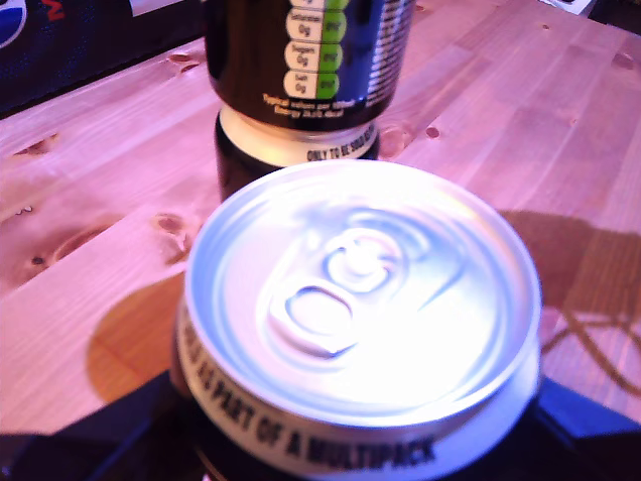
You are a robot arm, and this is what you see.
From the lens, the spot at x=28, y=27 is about 29.7 centimetres away.
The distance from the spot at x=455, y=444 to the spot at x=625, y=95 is 48.9 centimetres.
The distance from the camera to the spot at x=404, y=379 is 7.2 centimetres.
